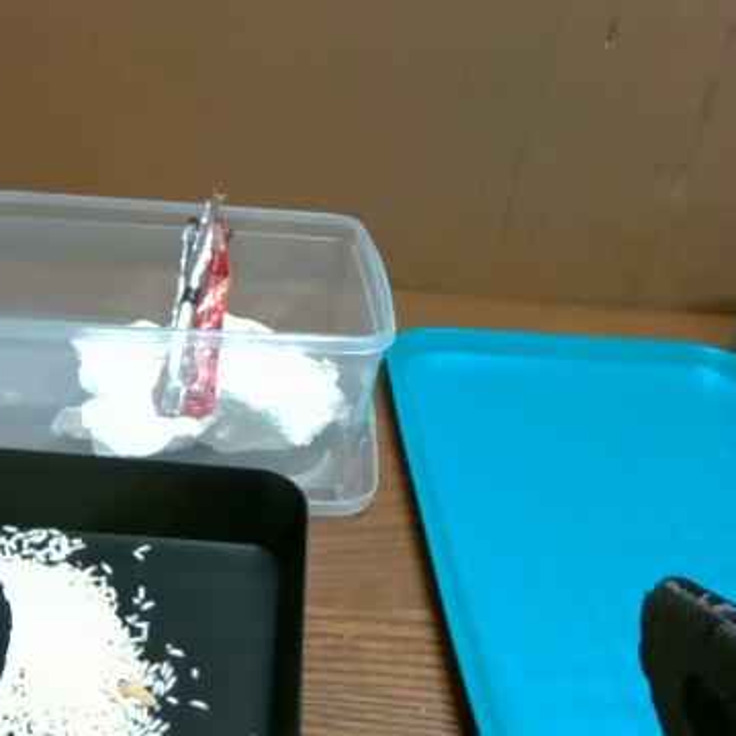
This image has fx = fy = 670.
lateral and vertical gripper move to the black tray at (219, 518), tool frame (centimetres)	left by 5 and down by 13
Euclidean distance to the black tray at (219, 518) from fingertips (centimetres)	23
